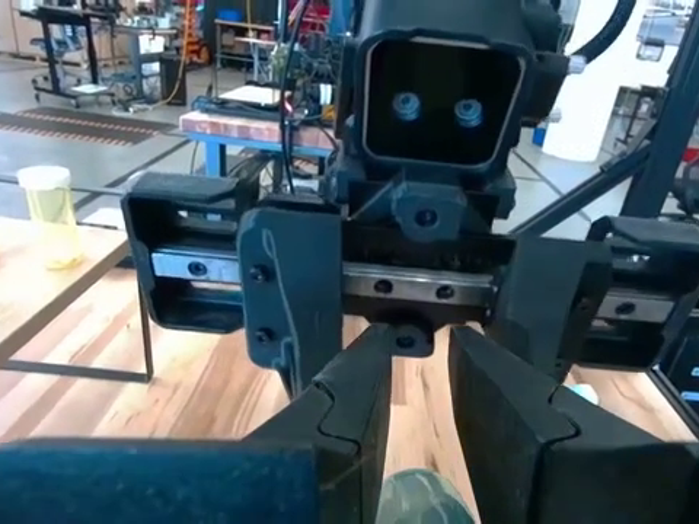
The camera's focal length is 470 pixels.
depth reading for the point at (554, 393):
70 mm
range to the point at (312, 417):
64 mm
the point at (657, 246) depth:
139 mm
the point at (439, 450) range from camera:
391 mm
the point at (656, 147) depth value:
510 mm
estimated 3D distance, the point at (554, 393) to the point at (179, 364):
447 mm
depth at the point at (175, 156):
3704 mm
